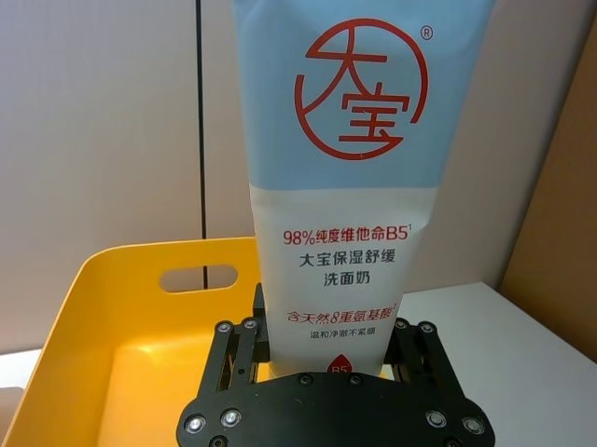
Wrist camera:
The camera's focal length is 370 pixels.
Which sits further from the lens, the point at x=338, y=226 or the point at x=149, y=364?

The point at x=149, y=364 is the farther one.

Which object, the point at x=368, y=227 or the point at x=160, y=375, has more distance to the camera?

Probably the point at x=160, y=375.

Is the point at x=104, y=25 nearer than 200mm to the camera or not? (yes/no)

no

Can you tell how far the point at x=150, y=189 is from the camera?

Estimated at 352mm.

I need to know if the point at x=163, y=299 is closer than 170mm to the camera. (yes/no)

no

